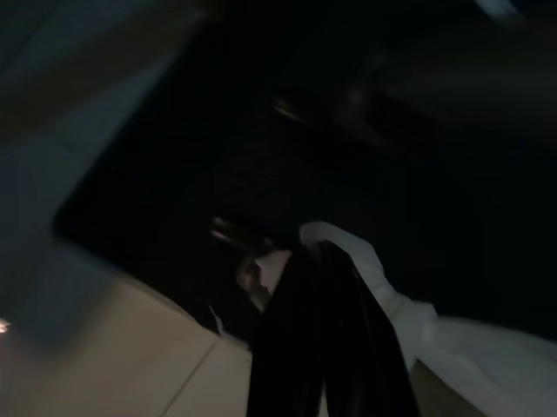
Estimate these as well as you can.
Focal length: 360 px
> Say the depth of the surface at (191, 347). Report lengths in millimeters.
about 673mm
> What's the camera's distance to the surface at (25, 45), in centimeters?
about 55.2cm
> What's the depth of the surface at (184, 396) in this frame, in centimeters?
about 68.5cm
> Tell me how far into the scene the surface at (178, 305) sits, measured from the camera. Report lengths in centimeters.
about 65.4cm
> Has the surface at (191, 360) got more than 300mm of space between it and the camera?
yes
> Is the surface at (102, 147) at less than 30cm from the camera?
no
